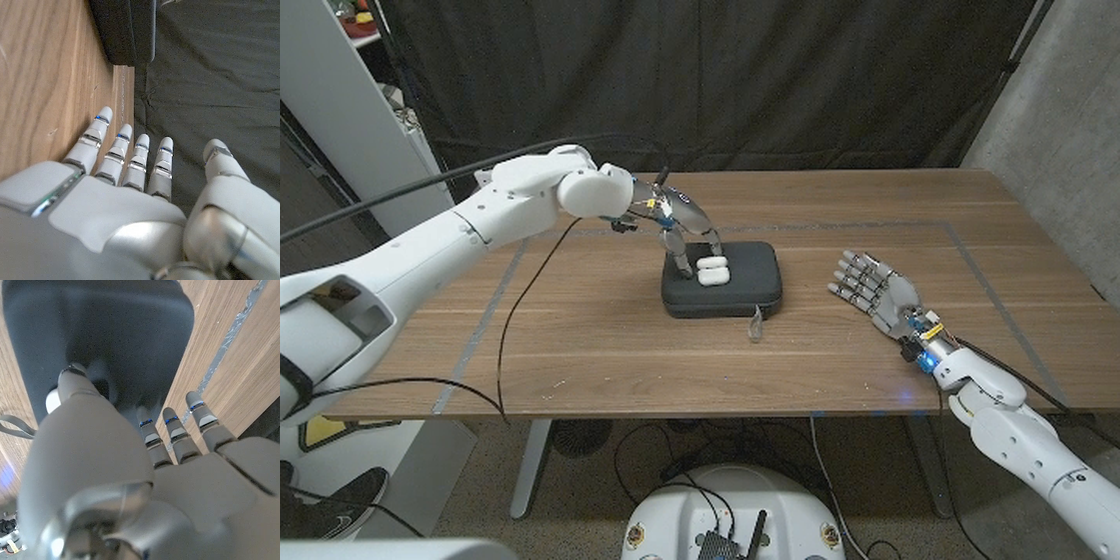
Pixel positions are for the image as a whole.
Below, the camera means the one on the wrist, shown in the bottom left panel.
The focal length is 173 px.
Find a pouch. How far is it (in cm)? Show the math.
Location: (117, 334)
Endpoints: (14, 351), (184, 351)
Apparent size = 184 - 14 = 170 px
Physical size ≈ 13.9 cm
Depth = focal length · physical size / apparent size = 173 · 13.9 / 170 = 14.1 cm
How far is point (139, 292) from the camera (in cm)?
12.2
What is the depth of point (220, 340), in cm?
25.9
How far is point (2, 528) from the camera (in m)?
0.38
